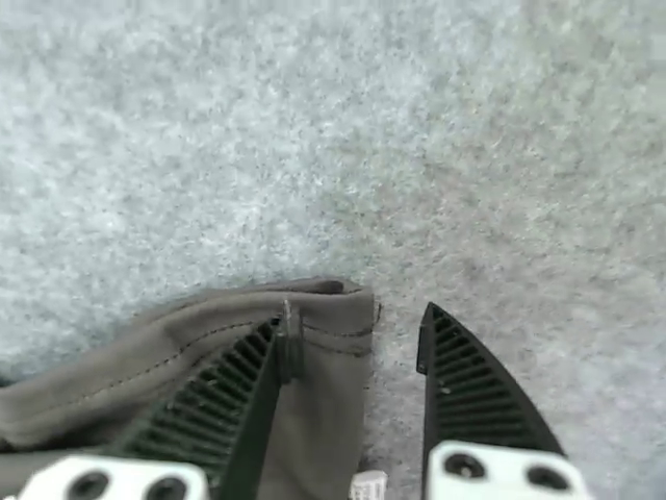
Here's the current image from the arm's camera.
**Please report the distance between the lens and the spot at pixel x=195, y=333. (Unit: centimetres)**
13.2

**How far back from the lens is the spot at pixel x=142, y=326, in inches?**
5.2

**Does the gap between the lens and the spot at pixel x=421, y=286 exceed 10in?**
No.

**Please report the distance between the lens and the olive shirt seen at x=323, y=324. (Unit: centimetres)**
13.4

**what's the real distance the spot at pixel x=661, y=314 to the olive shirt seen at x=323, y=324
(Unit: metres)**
0.109

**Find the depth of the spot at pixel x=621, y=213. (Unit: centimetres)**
13.9

